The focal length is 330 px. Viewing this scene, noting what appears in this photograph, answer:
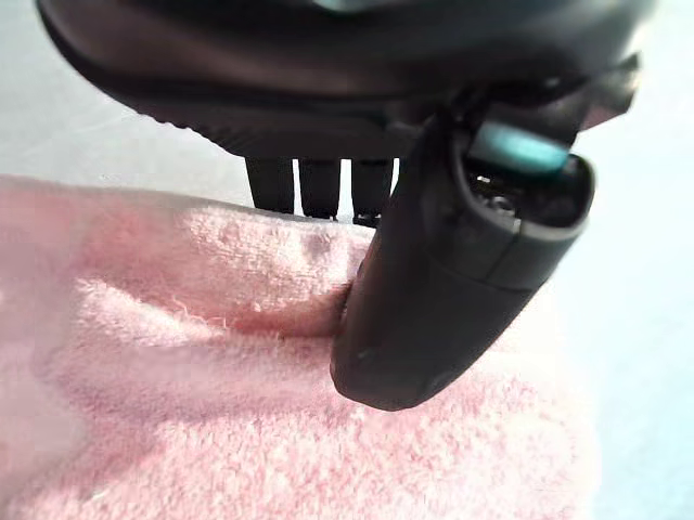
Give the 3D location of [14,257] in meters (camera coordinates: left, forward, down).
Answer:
(0.119, 0.115, -0.005)

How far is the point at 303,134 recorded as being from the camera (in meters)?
0.068

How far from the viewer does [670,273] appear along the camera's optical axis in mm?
294

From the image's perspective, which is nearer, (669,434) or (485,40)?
(485,40)

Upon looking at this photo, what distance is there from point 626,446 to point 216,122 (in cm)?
33.2

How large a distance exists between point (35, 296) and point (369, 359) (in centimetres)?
12.2

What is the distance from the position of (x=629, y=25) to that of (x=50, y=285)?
165 mm

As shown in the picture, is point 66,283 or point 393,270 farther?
point 66,283

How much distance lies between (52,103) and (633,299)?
1.586 feet

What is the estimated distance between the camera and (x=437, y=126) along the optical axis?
57mm

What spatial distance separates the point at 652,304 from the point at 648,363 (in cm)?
5.2

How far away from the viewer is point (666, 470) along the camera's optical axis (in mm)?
243

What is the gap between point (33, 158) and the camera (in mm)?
224

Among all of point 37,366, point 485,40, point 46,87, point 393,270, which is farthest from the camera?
point 46,87

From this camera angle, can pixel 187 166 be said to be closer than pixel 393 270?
No

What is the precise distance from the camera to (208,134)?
2.70 inches

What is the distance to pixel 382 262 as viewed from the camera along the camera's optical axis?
0.224 feet

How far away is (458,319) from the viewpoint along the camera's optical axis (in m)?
0.063

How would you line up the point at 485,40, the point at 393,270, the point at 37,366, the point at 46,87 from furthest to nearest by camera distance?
the point at 46,87, the point at 37,366, the point at 393,270, the point at 485,40

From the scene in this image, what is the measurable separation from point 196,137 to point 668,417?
0.426m

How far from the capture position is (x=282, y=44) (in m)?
0.044

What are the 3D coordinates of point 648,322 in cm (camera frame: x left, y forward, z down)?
(-25.2, 27.5, 4.2)

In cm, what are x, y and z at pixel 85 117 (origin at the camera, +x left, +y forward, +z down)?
(19.3, 23.8, -11.3)
